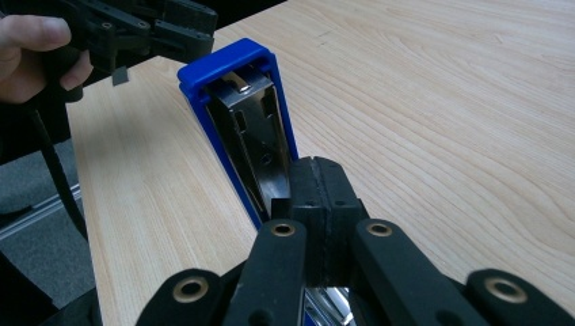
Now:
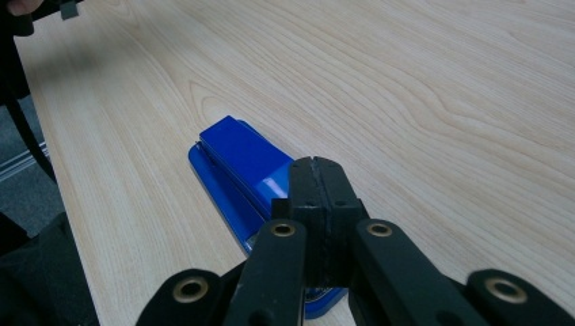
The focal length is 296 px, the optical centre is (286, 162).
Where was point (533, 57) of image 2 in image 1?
out of view
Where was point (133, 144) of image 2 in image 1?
[184, 240]
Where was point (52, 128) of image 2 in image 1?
[95, 212]
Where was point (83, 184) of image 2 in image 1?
[126, 291]
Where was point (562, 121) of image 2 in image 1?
out of view
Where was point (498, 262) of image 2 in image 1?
out of view
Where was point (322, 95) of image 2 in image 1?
[402, 189]
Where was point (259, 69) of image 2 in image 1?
[323, 151]
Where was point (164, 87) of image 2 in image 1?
[217, 168]
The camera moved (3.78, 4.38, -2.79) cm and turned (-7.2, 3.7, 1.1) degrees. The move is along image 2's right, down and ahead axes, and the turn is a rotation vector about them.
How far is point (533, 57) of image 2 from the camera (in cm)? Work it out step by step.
Match in image 1: out of view, so can't triangulate
Depth by eye ≈ 22.5 cm
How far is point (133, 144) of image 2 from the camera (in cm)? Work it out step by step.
Match in image 1: (184, 240)
Lens distortion: small
Without the rotation = (184, 240) rotated by (7.2, -3.7, -1.1) degrees = (166, 205)
Disparity in y = 205 - 144 = 61 px
Pixels from centre = 205 - 162 = 43 px
Depth = (focal length × move down - pixels from centre × move ahead) / disparity = (296 × 4.38 - 43 × (-2.79)) / 61 = (1296.48 - (-119.97)) / 61 = 1416.45 / 61 = 23.2 cm
